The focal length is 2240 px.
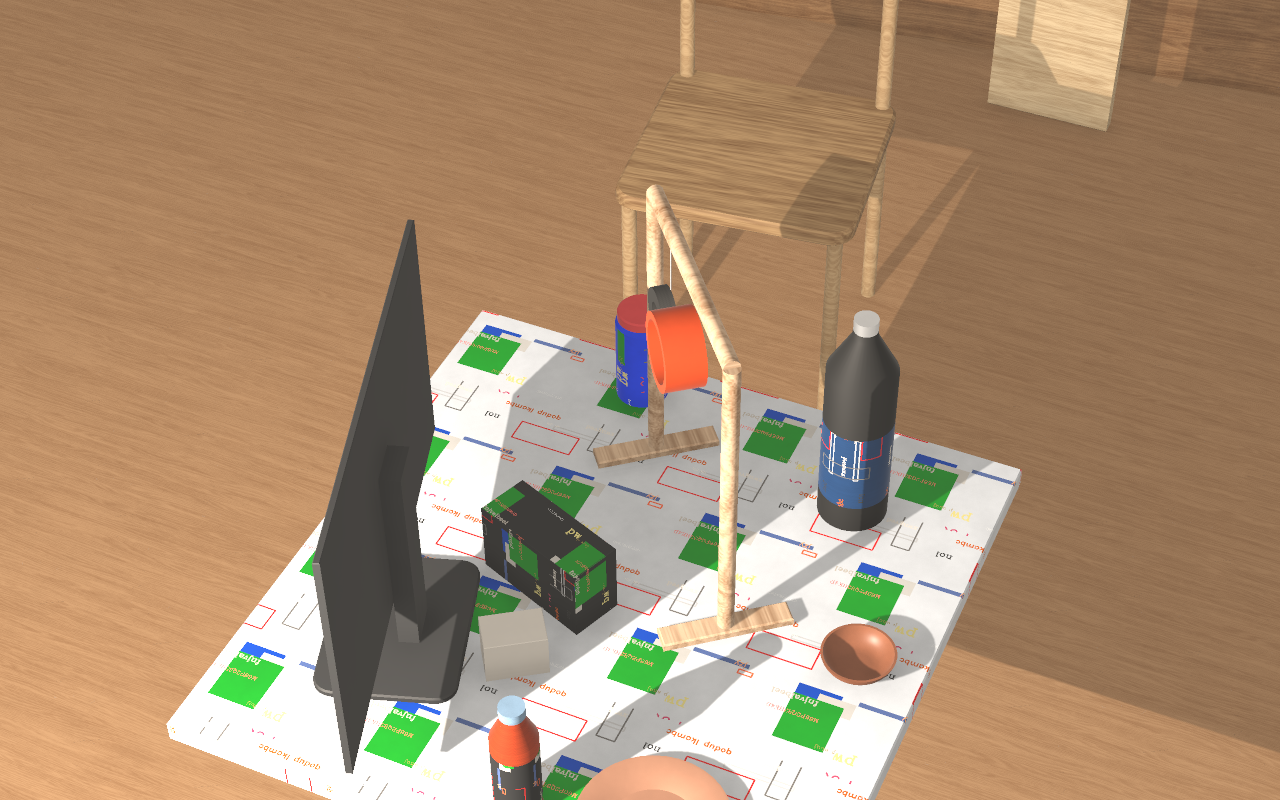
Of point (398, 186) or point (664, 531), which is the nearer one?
point (664, 531)

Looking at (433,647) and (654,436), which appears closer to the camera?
(433,647)

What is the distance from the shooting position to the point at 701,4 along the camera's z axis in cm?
527.0

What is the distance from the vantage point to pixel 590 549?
2.619m

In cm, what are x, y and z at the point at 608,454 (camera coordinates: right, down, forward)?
(-4.0, 7.0, 285.9)

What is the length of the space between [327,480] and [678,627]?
5.300ft

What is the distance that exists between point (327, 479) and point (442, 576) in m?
1.464

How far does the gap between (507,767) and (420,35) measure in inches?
121.17

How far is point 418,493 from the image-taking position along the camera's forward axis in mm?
2718

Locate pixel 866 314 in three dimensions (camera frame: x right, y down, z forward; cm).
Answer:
(26.3, -9.9, 259.8)

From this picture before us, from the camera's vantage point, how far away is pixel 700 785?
2.477 m

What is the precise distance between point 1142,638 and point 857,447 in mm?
1355

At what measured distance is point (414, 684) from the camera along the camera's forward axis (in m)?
2.589

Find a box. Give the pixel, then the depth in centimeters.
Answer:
[550,556], 261.2 centimeters

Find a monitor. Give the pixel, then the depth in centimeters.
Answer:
(374, 540), 245.9 centimeters

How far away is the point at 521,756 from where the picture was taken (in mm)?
2381

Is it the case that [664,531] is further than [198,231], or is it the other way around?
[198,231]

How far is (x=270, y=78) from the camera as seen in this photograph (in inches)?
199.49

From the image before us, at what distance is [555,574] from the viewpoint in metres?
2.615
